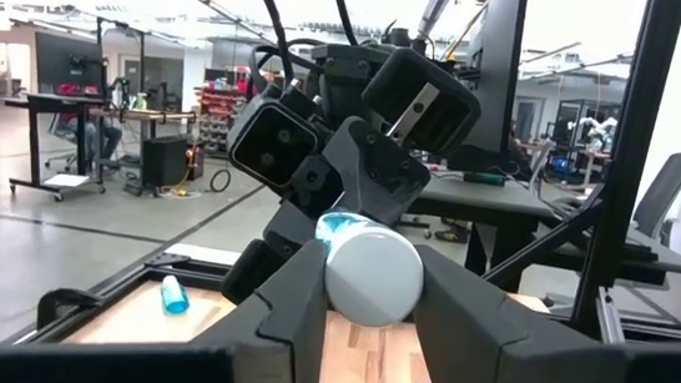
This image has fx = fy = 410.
[request] Could you check which is nearer to the camera, the spot at pixel (584, 1) or the blue tube located at (367, 267)?
[reply] the blue tube located at (367, 267)
[request] How far off is the spot at pixel (193, 196) from whoever took this picture? Roughly is fine. Don't use digits.
[reply] four hundred twenty-eight centimetres
[request] Find out if the spot at pixel (25, 218) is farther than 700 centimetres from the camera
[reply] no
[request] Figure out whether the spot at pixel (175, 0) or the spot at pixel (606, 222) is nearer the camera.
[reply] the spot at pixel (606, 222)
[request] What depth would a depth sensor at the camera report for the spot at pixel (74, 92)? Roughly is fine. Don't use digits.
[reply] three hundred fifty-eight centimetres
[request] Kindly provide the distance between the blue tube located at (367, 267) and the spot at pixel (175, 0). Roughly is fine. Don't use digits.
[reply] five hundred sixty-one centimetres
[request] Give the depth of the spot at pixel (50, 80) relative to the camera. Roughly is fine. Don't use digits.
[reply] three hundred forty-six centimetres
[request] Now find how far the spot at pixel (584, 1) is from the spot at pixel (606, 222). Roughly is fine. Don't use digits.
[reply] four hundred sixty-one centimetres
